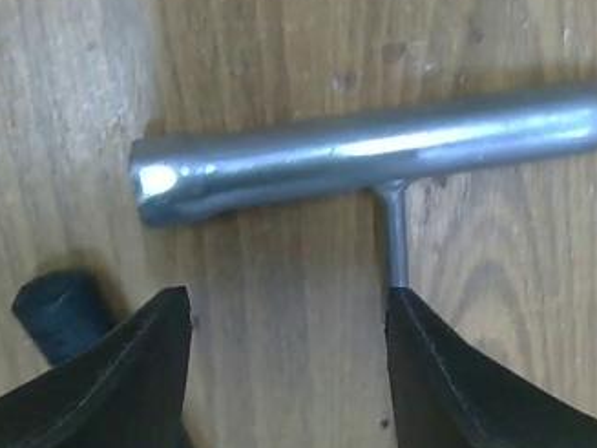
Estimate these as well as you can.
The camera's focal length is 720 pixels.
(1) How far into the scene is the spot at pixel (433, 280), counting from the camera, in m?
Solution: It's 0.165 m away.
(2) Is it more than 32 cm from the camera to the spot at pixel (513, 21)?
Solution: no
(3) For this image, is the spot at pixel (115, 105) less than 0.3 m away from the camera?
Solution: yes
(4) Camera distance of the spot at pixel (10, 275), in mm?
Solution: Maybe 160 mm.
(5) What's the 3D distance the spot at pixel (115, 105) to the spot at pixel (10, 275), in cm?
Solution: About 4.7 cm apart.
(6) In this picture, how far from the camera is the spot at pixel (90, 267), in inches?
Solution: Its depth is about 6.3 in.
